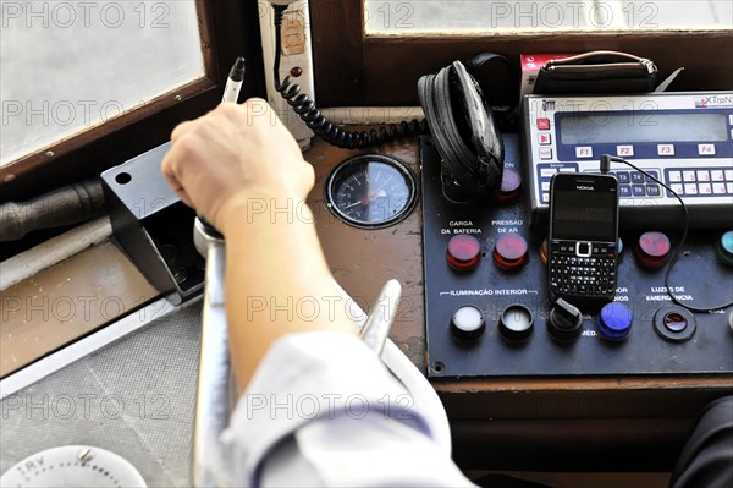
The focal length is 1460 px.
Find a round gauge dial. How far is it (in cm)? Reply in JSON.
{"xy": [371, 191], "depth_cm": 138.7}
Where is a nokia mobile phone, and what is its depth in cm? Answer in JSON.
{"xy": [583, 239], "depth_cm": 129.2}
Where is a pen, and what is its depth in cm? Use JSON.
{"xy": [233, 82], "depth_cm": 117.6}
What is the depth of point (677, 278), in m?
1.305
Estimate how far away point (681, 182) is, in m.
1.322
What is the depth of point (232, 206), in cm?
107.1
